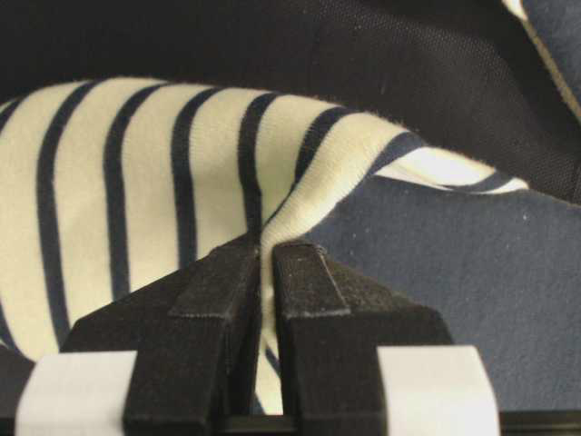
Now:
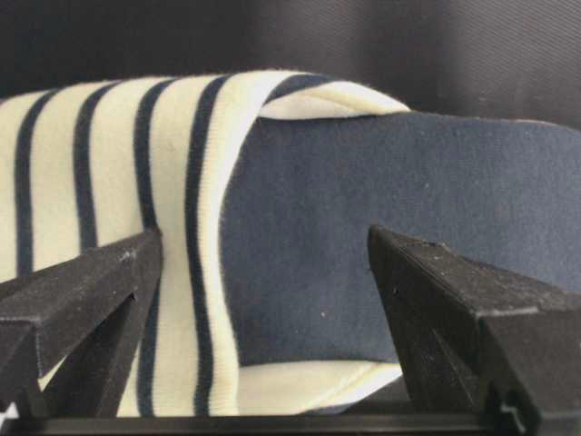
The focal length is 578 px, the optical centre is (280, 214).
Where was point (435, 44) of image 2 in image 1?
out of view
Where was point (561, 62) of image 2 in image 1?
out of view
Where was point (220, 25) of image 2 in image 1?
out of view
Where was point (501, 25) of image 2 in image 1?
out of view
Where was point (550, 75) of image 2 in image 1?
out of view
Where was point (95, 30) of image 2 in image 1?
out of view
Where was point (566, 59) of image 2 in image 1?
out of view
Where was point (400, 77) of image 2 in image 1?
out of view
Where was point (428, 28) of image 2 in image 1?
out of view
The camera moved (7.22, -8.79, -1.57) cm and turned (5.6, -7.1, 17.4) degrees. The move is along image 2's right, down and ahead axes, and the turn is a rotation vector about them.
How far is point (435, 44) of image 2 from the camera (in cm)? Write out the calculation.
Match in image 1: out of view, so can't triangulate
Depth ≈ 19.5 cm
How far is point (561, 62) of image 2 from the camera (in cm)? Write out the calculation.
Match in image 1: out of view, so can't triangulate
Depth ≈ 19.2 cm
